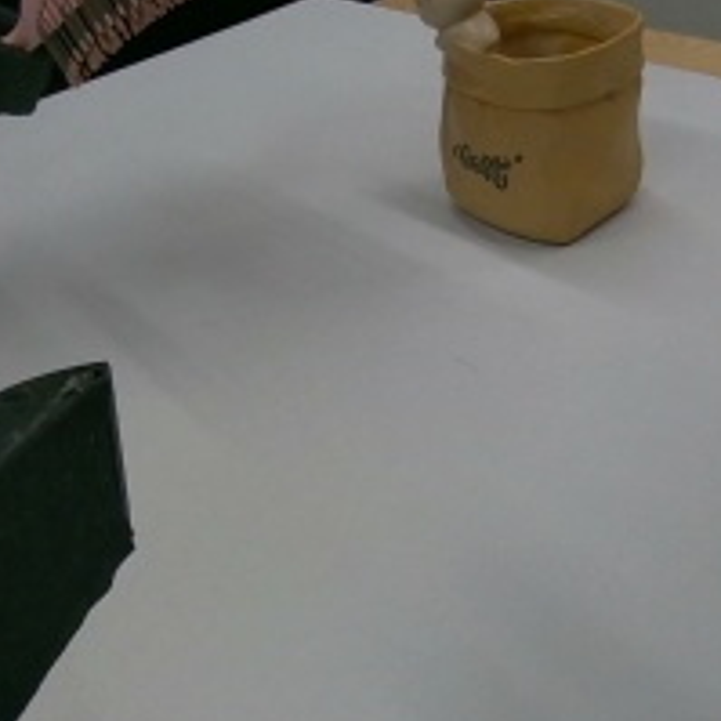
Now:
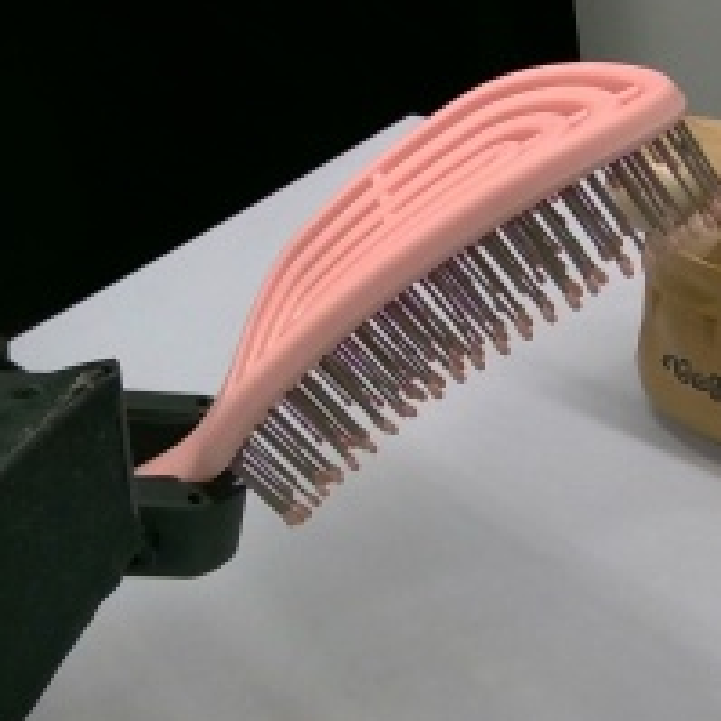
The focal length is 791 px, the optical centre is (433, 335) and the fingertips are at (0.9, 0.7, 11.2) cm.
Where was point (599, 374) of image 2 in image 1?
[421, 185]
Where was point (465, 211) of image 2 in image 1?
out of view
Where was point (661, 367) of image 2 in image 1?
[453, 159]
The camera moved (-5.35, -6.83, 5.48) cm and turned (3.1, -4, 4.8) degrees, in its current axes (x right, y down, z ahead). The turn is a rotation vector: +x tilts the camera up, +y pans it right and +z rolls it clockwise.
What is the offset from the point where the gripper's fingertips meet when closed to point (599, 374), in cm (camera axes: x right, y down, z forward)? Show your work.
In image 1: (421, 185)
Lens distortion: small
Corrected for the turn = (421, 185) rotated by (-3.1, 4, -4.8) degrees = (465, 228)
Parallax in y = 228 - 374 = -146 px
Pixels from centre = 228 - 335 = -107 px
Depth = (focal length * move down - pixels from centre * move ahead) / parallax = (791 * (-6.83) - (-107) * 5.48) / (-146) = (-5402.53 - (-586.36)) / (-146) = -4816.17 / (-146) = 33.0 cm
Right of the camera = (x - centre x) * depth / focal length = (599 - 433) * 33.0 / 791 = 6.9 cm
Down from the camera = (y - centre y) * depth / focal length = (374 - 335) * 33.0 / 791 = 1.6 cm
From the fingertips = (right, down, depth) - fingertips = (6.9, 1.6, 33.0) - (0.9, 0.7, 11.2) = (6.0, 0.9, 21.8) cm
Between the fingers? no
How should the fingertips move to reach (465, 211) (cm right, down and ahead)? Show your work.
In image 1: out of view, so can't triangulate
Depth ~ 13.3 cm
Right of the camera = (x - centre x) * depth / focal length = (465 - 433) * 13.3 / 791 = 0.5 cm
Down from the camera = (y - centre y) * depth / focal length = (211 - 335) * 13.3 / 791 = -2.1 cm
From the fingertips = (right, down, depth) - fingertips = (0.5, -2.1, 13.3) - (0.9, 0.7, 11.2) = (-0.4, -2.8, 2.1) cm
Between the fingers? no
